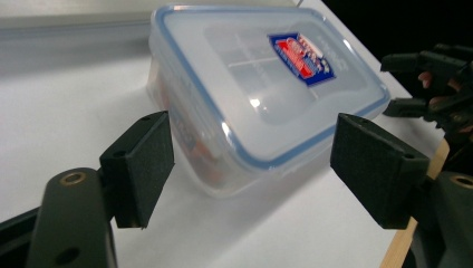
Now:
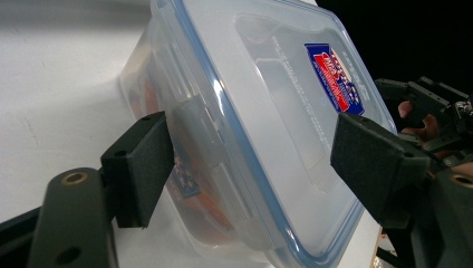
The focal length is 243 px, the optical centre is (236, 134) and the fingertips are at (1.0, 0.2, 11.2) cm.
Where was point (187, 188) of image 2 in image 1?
[190, 142]
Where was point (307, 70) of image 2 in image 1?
[270, 56]
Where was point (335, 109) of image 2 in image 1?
[297, 79]
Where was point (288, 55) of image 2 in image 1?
[252, 47]
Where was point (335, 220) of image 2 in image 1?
[292, 143]
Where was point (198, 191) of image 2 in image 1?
[195, 141]
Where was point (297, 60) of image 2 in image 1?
[261, 50]
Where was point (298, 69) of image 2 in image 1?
[261, 56]
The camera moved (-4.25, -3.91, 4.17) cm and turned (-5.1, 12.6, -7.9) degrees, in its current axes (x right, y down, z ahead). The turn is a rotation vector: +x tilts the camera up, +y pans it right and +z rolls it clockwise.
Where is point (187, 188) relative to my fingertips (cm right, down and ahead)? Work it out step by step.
Same point in image 1: (190, 142)
Lens distortion: small
Without the rotation = (190, 142) rotated by (5.1, -12.6, 7.9) degrees = (132, 109)
Disparity in y = 109 - 188 = -79 px
Pixels from centre = 109 - 134 = -25 px
Depth = (focal length * move down - pixels from centre * move ahead) / disparity = (243 * (-3.91) - (-25) * 4.17) / (-79) = (-950.13 - (-104.25)) / (-79) = -845.88 / (-79) = 10.7 cm
Right of the camera = (x - centre x) * depth / focal length = (187 - 236) * 10.7 / 243 = -2.2 cm
Down from the camera = (y - centre y) * depth / focal length = (188 - 134) * 10.7 / 243 = 2.4 cm
Offset = (right, down, depth) - fingertips = (-2.2, 2.4, 10.7) - (1.0, 0.2, 11.2) = (-3.2, 2.2, -0.5) cm
Between the fingers? no
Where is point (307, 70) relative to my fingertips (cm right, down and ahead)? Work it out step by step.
Same point in image 1: (270, 56)
Lens distortion: small
Without the rotation = (270, 56) rotated by (5.1, -12.6, 7.9) degrees = (229, 34)
Disparity in x = 229 - 307 = -78 px
Pixels from centre = 229 - 236 = -7 px
Depth = (focal length * move right - pixels from centre * move ahead) / disparity = (243 * (-4.25) - (-7) * 4.17) / (-78) = (-1032.75 - (-29.19)) / (-78) = -1003.56 / (-78) = 12.9 cm
Right of the camera = (x - centre x) * depth / focal length = (307 - 236) * 12.9 / 243 = 3.8 cm
Down from the camera = (y - centre y) * depth / focal length = (70 - 134) * 12.9 / 243 = -3.4 cm
Offset = (right, down, depth) - fingertips = (3.8, -3.4, 12.9) - (1.0, 0.2, 11.2) = (2.8, -3.6, 1.7) cm
Between the fingers? no
